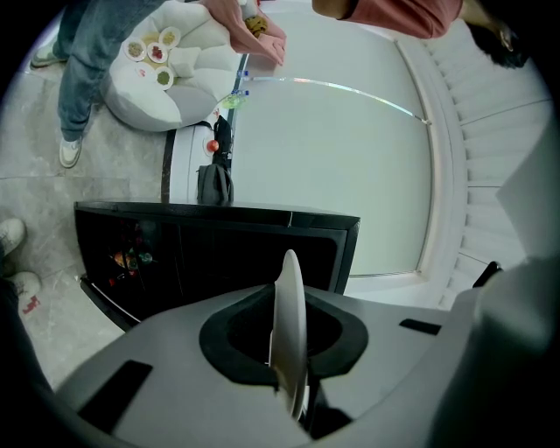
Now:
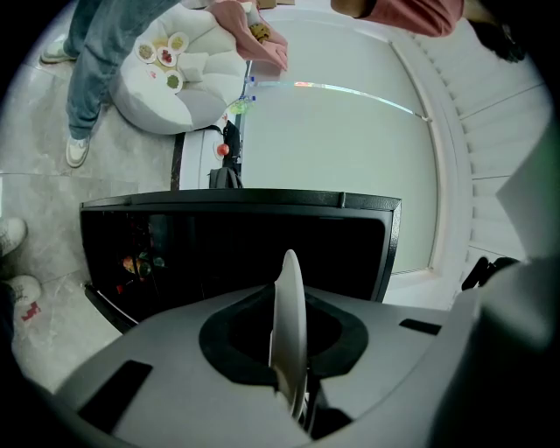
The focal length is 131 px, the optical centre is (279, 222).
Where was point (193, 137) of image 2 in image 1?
[184, 133]
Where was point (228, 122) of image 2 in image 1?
[220, 118]
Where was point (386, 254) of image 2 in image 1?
[339, 272]
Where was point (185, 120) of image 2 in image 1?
[174, 118]
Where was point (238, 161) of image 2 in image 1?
[228, 157]
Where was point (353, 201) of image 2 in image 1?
[302, 221]
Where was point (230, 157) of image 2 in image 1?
[220, 153]
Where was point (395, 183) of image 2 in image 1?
[387, 185]
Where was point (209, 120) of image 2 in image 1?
[199, 117]
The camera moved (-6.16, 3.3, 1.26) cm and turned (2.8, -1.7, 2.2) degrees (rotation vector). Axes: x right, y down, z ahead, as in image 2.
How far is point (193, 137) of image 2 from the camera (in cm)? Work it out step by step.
Same point in image 1: (184, 133)
Lens distortion: too large to triangulate
Depth ~ 72.5 cm
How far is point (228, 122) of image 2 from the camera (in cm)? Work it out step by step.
Same point in image 1: (220, 118)
Lens distortion: too large to triangulate
Depth ~ 83.5 cm
